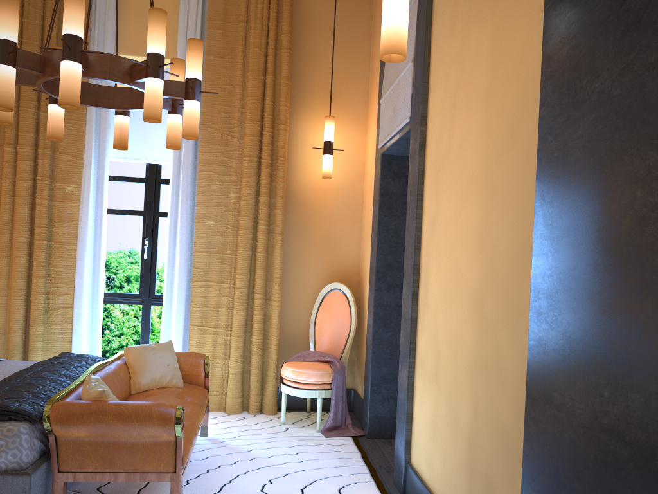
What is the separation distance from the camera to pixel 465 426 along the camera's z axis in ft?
8.04

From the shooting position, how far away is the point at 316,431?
440cm

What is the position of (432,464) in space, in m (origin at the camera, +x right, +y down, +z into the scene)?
(0.52, 1.04, 2.87)

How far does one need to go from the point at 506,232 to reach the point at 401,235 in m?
2.21

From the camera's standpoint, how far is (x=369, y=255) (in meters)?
4.79

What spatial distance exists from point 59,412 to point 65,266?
239cm

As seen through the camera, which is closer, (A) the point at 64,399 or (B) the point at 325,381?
(A) the point at 64,399

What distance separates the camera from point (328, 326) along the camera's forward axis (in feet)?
15.9

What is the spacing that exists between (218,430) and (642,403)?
3.71 meters

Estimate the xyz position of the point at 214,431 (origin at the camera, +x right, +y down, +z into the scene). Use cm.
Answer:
(-85, 129, 425)

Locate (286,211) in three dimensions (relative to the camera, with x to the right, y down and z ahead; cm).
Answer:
(-37, -42, 505)

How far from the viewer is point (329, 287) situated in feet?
16.2

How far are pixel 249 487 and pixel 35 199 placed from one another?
3.01 meters

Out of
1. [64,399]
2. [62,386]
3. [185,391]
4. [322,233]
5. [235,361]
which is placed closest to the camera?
[64,399]

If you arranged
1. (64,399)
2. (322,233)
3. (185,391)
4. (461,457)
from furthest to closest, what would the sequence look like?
(322,233), (185,391), (64,399), (461,457)

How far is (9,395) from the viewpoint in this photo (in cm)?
275

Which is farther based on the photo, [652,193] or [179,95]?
[179,95]

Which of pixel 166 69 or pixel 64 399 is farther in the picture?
pixel 166 69

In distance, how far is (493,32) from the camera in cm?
236

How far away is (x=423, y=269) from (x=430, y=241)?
18 cm

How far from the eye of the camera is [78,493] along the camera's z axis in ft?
10.1

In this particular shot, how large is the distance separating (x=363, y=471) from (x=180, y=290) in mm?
2165

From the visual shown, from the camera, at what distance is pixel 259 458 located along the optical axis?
3731mm
